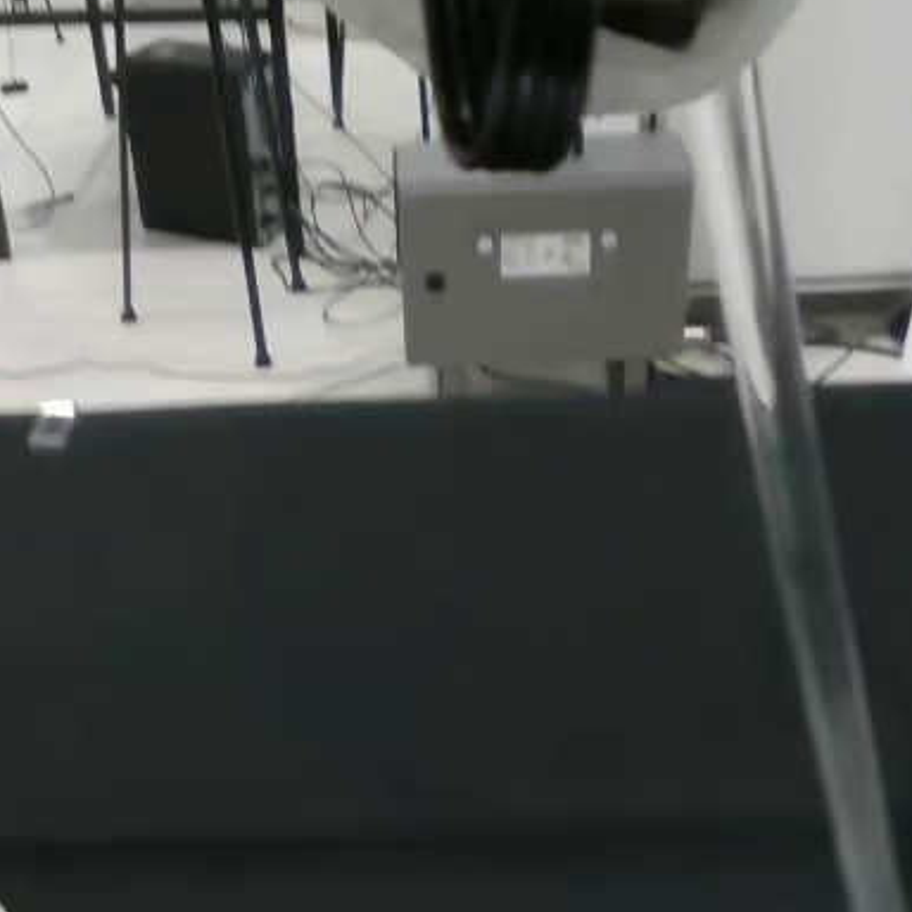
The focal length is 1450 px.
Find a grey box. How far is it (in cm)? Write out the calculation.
Pixel: (540, 257)
Edge pixels: (403, 258), (687, 245)
Apparent size = sqrt((687 - 403)**2 + (258 - 245)**2) = 284 px
Actual size ~ 43.3 cm
Distance from the camera = focal length * actual size / apparent size = 1450 * 43.3 / 284 = 221.1 cm
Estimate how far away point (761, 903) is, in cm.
48.0
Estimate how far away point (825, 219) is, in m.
2.501
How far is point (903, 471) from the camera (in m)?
0.715
